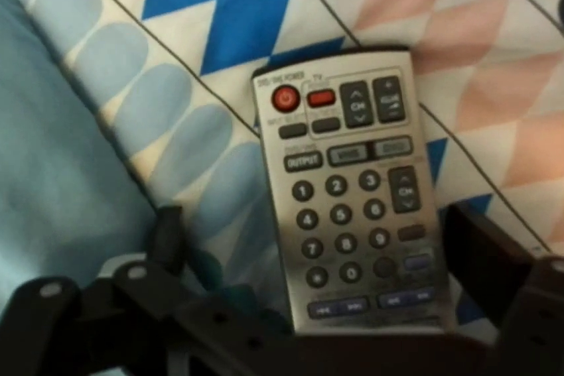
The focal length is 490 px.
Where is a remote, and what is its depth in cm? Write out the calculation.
Position in the image: (338, 107)
Opposite edges: (274, 211), (432, 185)
Size in the image = √((432 - 274)² + (211 - 185)²) = 160 px
Actual size ≈ 4.7 cm
Distance from the camera = focal length × actual size / size in the image = 490 × 4.7 / 160 = 14.4 cm
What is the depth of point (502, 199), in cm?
16.2
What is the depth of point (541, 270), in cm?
11.3
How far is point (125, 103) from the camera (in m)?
0.153
